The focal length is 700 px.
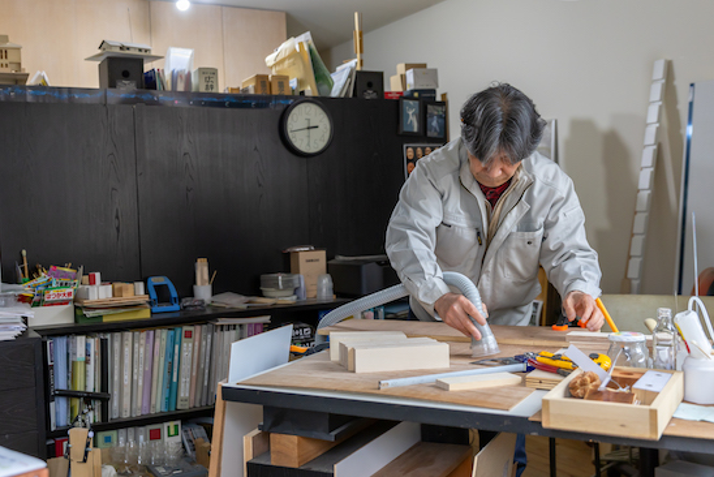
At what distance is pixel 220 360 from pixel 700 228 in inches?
103

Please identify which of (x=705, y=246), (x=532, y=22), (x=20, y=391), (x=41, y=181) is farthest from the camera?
(x=532, y=22)

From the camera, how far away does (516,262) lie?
2284 millimetres

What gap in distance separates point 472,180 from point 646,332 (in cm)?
97

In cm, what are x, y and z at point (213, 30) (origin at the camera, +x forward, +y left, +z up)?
(610, 126, 182)

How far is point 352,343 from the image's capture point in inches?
66.5

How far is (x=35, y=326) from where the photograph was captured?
2.75 metres

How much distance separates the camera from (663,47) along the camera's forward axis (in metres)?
4.10

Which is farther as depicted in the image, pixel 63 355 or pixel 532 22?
pixel 532 22

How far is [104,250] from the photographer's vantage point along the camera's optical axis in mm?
3149

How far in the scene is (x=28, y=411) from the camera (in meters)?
2.40

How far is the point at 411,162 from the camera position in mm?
3909

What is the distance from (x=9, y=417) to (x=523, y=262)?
1817mm

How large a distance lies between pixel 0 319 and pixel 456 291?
158 cm

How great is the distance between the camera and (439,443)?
1813mm

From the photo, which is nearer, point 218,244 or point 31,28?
point 218,244

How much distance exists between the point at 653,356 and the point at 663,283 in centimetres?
293

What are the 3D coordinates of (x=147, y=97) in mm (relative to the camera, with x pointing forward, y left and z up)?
(3322, 1000, 676)

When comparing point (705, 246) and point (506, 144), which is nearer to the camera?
point (506, 144)

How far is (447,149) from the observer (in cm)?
233

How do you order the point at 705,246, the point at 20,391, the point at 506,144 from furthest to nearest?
1. the point at 705,246
2. the point at 20,391
3. the point at 506,144

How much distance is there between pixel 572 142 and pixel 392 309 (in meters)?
2.03

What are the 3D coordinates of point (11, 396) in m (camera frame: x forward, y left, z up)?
(2.38, 1.19, -0.54)
